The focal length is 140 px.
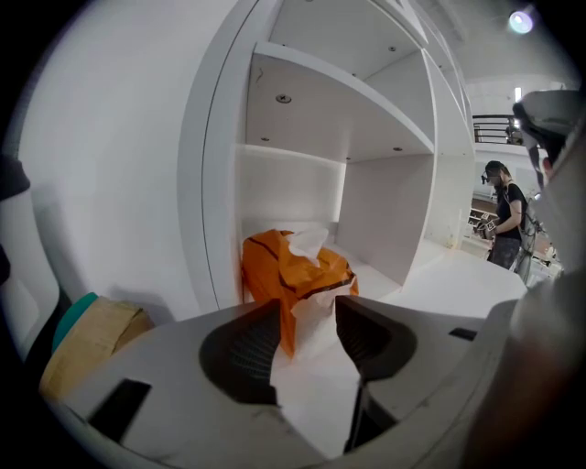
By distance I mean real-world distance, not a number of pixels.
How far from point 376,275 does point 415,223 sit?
123mm

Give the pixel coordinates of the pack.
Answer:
(293, 265)

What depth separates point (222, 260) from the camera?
0.267 feet

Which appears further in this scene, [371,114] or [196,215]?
[371,114]

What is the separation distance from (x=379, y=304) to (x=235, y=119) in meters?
0.14

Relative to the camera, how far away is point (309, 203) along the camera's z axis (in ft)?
1.16

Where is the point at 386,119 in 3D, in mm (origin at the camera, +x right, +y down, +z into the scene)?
(92, -118, 105)

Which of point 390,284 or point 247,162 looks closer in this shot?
point 390,284

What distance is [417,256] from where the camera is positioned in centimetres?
19.0

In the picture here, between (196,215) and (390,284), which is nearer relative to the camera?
(196,215)

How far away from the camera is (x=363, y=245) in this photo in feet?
0.97

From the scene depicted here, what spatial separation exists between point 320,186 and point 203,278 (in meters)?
0.33

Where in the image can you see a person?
[501,214]

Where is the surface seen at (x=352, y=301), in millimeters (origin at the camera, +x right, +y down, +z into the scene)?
(36, 46, 83)

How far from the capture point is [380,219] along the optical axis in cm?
25.4

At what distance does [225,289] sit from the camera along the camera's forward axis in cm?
8.7

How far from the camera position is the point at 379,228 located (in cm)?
25.7

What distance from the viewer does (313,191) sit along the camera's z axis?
34.7cm

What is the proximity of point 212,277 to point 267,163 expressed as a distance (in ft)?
0.91
